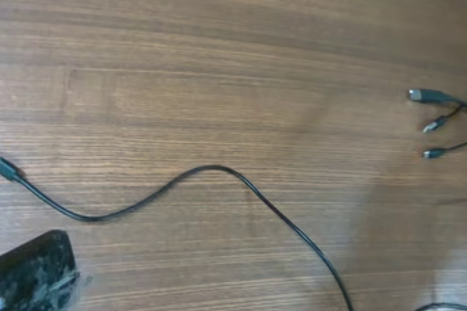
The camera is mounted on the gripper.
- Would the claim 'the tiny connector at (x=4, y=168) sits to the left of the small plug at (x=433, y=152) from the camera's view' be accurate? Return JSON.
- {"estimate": "yes"}
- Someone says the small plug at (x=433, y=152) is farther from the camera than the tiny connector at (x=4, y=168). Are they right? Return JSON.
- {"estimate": "yes"}
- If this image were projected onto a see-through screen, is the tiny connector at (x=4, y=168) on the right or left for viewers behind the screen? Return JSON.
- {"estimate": "right"}
